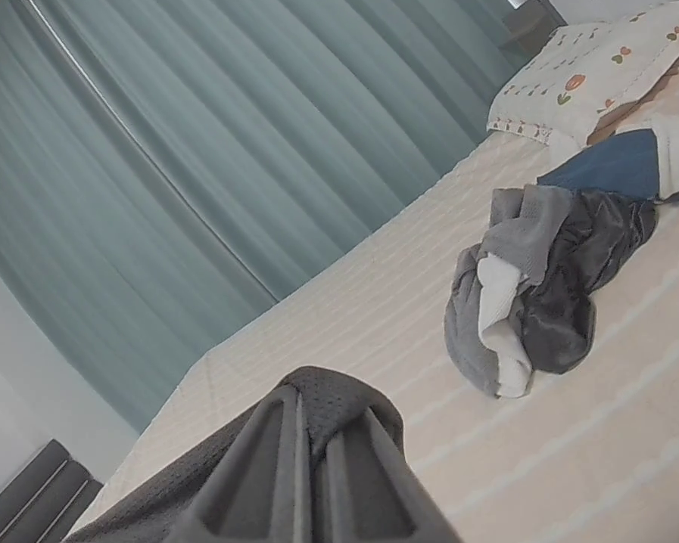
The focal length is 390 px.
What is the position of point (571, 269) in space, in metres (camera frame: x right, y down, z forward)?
(0.285, 0.007, 0.453)

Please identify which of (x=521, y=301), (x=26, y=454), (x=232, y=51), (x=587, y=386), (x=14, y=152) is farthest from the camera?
(x=26, y=454)

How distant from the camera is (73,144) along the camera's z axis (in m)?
1.768

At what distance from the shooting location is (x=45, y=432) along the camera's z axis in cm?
209.8

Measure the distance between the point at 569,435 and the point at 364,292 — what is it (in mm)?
712

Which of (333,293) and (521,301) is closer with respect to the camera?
(521,301)

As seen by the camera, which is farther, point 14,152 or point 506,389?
point 14,152

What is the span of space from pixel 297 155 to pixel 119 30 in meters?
1.107

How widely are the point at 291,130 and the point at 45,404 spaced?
2346 mm

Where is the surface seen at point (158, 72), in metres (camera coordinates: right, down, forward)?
(-0.858, -0.916, 1.573)

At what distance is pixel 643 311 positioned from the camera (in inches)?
14.54

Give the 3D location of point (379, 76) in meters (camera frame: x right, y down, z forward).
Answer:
(0.182, -0.805, 1.511)

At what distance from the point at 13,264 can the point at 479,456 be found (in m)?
2.948

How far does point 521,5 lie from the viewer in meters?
1.232

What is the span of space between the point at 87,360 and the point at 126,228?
1.130m

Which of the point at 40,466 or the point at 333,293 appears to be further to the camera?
the point at 40,466

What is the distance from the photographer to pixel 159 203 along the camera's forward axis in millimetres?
1855

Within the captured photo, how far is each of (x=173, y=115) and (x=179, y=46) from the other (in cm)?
33.1

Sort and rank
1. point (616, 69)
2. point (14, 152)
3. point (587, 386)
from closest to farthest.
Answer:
point (587, 386) < point (616, 69) < point (14, 152)

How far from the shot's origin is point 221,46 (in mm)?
1503

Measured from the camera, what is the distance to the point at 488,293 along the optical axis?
448mm

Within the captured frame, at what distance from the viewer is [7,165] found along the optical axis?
6.146 ft

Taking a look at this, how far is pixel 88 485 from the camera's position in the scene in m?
2.126
